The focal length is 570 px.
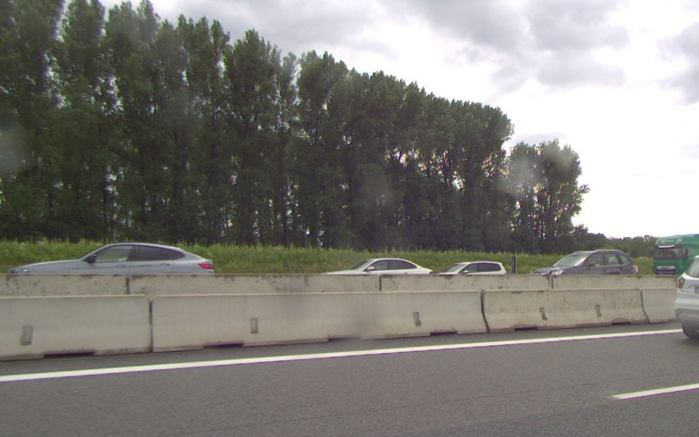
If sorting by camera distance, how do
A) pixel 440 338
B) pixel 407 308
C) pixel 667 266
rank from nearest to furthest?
pixel 667 266
pixel 440 338
pixel 407 308

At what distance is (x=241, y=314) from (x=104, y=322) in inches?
75.1

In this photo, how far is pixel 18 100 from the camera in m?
77.9

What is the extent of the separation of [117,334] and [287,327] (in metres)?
2.48

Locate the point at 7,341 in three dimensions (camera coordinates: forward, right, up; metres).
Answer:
(8.00, -4.44, -1.57)

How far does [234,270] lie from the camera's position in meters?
13.7

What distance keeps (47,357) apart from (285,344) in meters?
3.09

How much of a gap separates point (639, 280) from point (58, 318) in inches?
340

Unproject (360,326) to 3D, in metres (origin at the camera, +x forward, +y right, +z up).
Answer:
(9.97, 0.21, -1.81)

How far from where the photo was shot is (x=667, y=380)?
20.4 ft

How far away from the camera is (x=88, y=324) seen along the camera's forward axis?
27.8 ft

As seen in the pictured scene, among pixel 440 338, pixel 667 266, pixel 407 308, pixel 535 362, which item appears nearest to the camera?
pixel 535 362

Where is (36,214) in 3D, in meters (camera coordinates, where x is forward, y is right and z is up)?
(81.63, -41.15, 0.35)

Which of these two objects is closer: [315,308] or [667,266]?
[667,266]

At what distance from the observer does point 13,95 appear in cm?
7849

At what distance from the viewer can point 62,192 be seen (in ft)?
272

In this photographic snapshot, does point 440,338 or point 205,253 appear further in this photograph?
point 205,253

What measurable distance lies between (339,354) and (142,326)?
289 centimetres

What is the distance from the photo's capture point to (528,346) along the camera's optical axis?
8623mm

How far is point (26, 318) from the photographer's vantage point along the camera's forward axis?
27.0 ft

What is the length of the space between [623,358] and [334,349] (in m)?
4.13

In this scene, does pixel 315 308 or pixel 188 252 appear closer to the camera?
pixel 315 308

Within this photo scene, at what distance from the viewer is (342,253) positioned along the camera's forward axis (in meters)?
52.6
